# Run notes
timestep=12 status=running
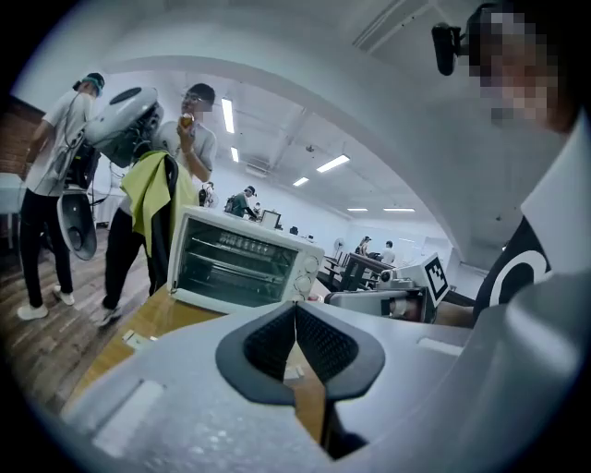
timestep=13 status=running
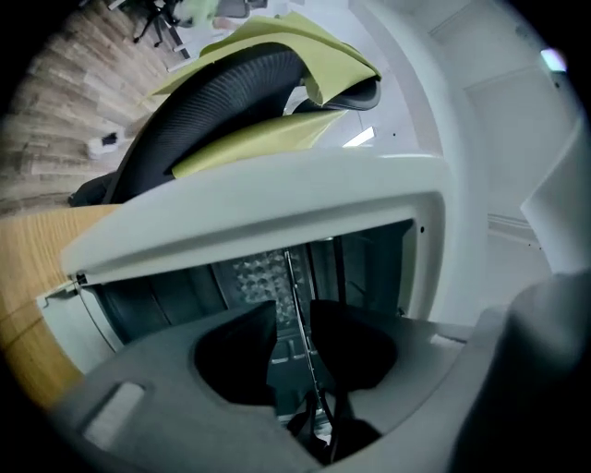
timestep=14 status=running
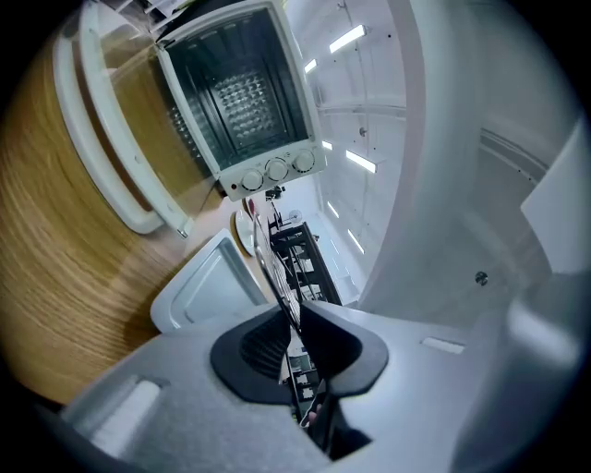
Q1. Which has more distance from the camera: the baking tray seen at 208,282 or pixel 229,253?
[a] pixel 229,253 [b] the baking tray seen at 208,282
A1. [a]

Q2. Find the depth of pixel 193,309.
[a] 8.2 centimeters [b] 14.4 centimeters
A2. [b]

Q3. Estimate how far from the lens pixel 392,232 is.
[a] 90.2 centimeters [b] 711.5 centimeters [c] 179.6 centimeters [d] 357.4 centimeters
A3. [c]

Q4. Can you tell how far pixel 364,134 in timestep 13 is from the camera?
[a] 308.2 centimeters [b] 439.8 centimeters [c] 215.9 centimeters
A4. [c]

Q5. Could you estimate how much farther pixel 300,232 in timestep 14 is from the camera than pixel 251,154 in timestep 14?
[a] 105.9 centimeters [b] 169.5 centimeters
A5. [a]

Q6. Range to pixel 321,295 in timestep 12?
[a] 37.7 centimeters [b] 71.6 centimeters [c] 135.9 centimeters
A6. [b]

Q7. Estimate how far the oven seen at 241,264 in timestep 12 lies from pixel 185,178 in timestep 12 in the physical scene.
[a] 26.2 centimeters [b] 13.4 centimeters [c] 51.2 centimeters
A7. [c]

